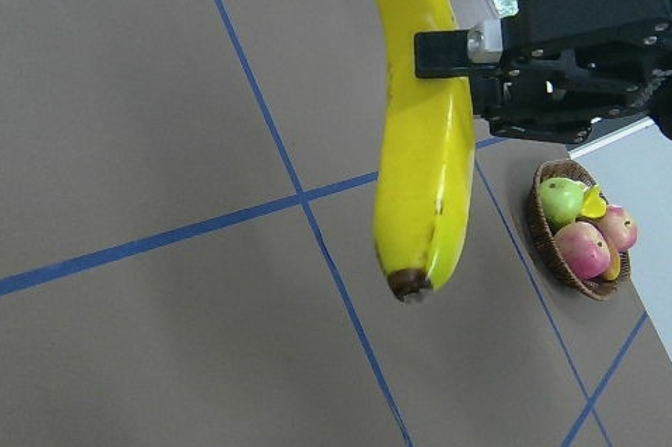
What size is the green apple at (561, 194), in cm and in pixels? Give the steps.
True span ≈ 7.6 cm
Endpoints: (557, 176), (569, 224)
Span in pixels = √((569 - 557)² + (224 - 176)²) = 49 px
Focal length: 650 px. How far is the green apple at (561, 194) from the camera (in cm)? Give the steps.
Depth = focal length · true span / span in pixels = 650 · 7.6 / 49 = 100.8 cm
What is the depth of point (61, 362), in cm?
41.3
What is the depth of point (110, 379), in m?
0.432
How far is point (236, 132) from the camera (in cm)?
61.5
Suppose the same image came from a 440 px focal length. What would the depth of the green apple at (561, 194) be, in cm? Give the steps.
Depth = focal length · true span / span in pixels = 440 · 7.6 / 49 = 68.2 cm
